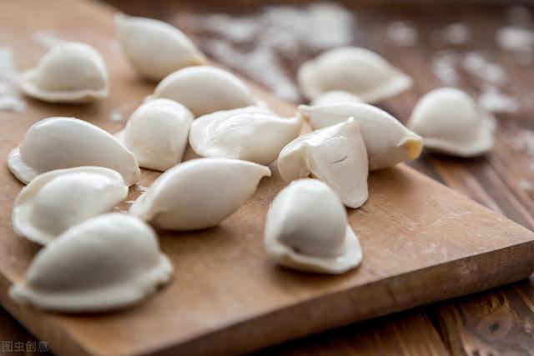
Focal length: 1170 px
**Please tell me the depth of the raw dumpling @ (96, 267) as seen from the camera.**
about 45.5 centimetres

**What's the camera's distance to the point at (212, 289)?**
about 46.8 centimetres

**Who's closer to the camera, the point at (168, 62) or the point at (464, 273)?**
the point at (464, 273)

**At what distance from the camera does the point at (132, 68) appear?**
about 61.8 centimetres

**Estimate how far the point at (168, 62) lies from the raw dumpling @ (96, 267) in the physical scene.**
about 17.5 centimetres

